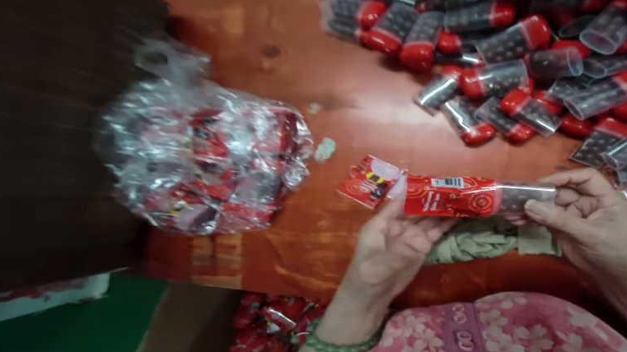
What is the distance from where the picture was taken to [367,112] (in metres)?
0.325

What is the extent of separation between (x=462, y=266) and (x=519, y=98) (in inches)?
9.92

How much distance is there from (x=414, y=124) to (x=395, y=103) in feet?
0.128

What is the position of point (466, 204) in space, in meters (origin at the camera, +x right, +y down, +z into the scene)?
(0.103, 0.028, 0.170)

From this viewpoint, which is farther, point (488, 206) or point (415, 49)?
point (415, 49)

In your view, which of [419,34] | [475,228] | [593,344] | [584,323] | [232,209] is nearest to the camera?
[593,344]

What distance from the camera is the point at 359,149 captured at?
329 mm

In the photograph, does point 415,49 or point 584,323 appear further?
point 415,49

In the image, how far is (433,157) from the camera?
0.286 meters

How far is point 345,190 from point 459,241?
0.154m

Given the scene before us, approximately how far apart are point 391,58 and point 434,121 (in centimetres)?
10.9

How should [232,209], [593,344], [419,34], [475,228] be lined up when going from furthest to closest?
[232,209]
[419,34]
[475,228]
[593,344]

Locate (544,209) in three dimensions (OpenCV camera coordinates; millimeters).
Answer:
(158, 32, 146)

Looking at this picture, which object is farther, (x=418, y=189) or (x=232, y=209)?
(x=232, y=209)

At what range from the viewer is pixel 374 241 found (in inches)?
8.43

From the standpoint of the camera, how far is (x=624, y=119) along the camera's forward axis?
0.164 metres

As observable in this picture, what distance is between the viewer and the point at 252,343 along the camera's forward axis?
0.706m

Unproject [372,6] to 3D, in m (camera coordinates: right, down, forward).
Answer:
(0.060, -0.246, 0.299)

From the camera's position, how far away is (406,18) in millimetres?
281

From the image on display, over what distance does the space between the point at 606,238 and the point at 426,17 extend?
0.325 meters

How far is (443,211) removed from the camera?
18.3 centimetres

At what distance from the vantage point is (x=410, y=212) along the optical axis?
0.627 ft

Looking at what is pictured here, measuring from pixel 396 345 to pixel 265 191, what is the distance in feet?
0.820
